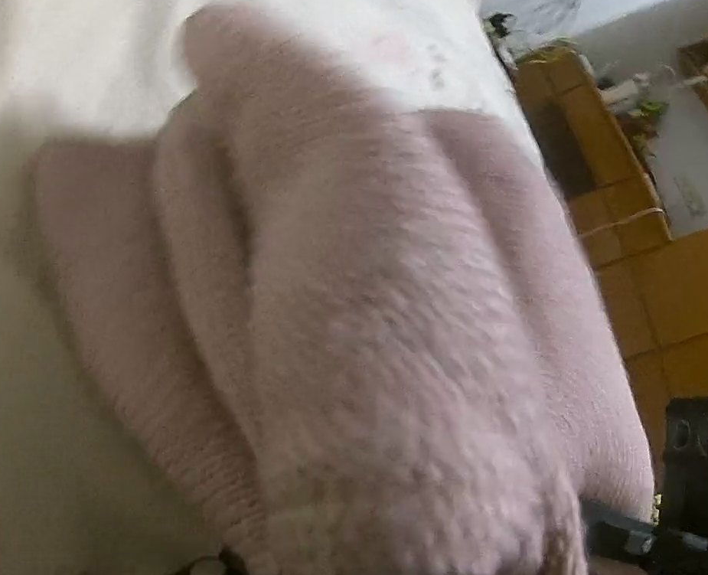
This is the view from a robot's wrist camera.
How far from the camera would you say point x=448, y=73 is?

approximately 0.513 meters

How far from the camera would you say point x=209, y=322 is?

approximately 0.102 meters

How far from the camera would you say point x=245, y=508 is?

approximately 0.085 meters

How far from the camera would you say point x=53, y=38 is?

approximately 0.128 meters

How far from the camera would you say point x=654, y=409 is?

approximately 1.321 meters

